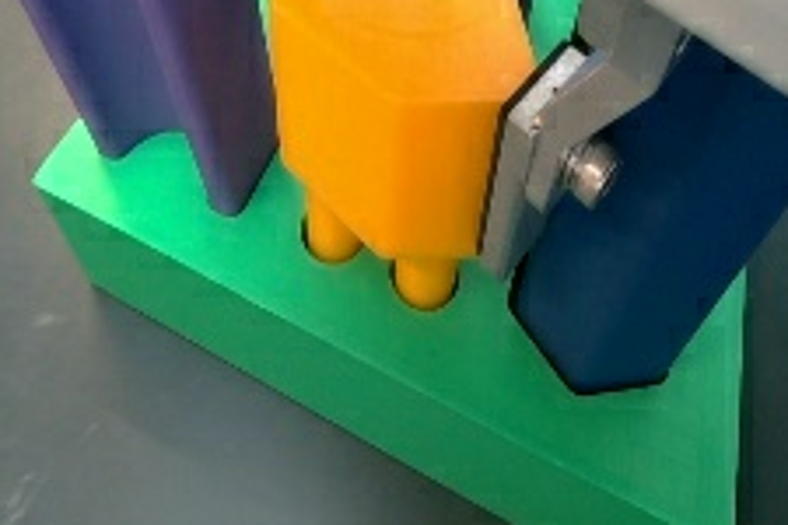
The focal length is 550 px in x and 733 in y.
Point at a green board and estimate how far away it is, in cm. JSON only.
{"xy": [635, 488], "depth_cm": 14.4}
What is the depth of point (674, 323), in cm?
13.6
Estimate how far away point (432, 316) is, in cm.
16.8
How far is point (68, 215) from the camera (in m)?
0.193
